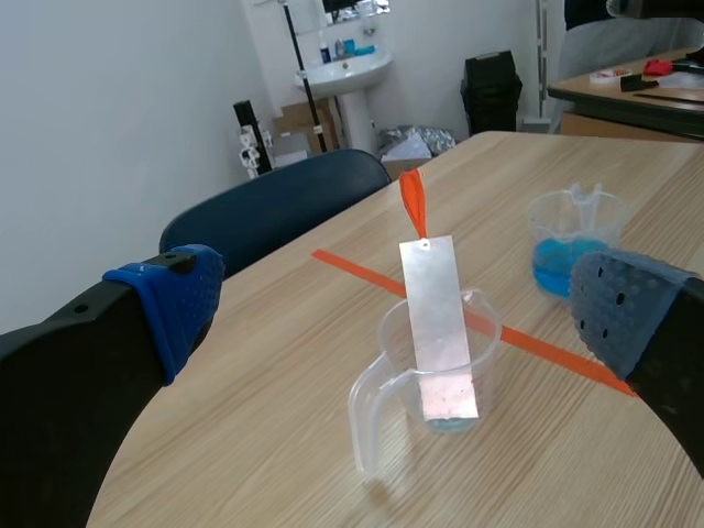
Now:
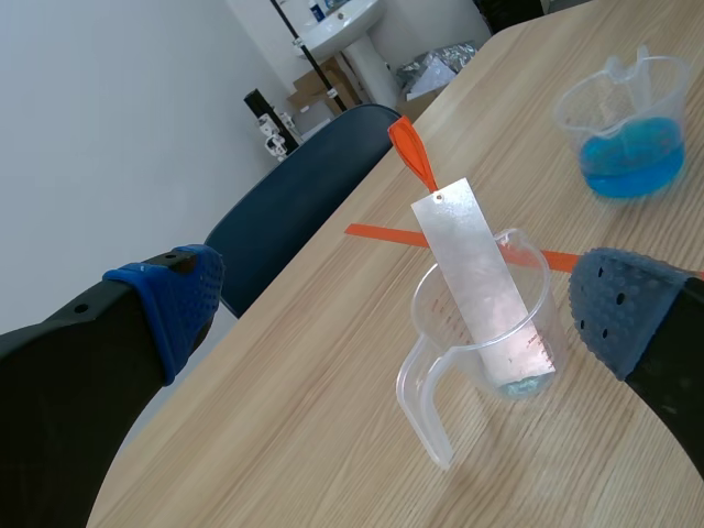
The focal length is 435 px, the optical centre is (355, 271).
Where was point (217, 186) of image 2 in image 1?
[180, 176]
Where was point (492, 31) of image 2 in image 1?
[471, 128]
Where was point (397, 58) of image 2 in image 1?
[383, 121]
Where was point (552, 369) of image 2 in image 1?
[476, 415]
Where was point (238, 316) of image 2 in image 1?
hidden
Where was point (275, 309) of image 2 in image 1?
[225, 305]
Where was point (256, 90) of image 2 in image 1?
[248, 102]
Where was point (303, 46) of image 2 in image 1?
[305, 79]
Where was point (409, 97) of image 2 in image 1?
[384, 158]
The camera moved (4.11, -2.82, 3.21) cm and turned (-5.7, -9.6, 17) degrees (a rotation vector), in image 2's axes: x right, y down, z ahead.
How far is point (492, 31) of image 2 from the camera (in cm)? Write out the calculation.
In image 1: (471, 128)
Lens distortion: small
Without the rotation = (471, 128) rotated by (5.7, 9.6, -17) degrees = (500, 27)
Shift in x = 500 - 492 = 8 px, too small to triangulate
Depth ≈ 233.3 cm
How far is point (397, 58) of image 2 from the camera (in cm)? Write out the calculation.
In image 1: (383, 121)
Lens distortion: small
Without the rotation = (383, 121) rotated by (5.7, 9.6, -17) degrees = (404, 55)
Shift in x = 404 - 397 = 7 px, too small to triangulate
Depth ≈ 251.9 cm
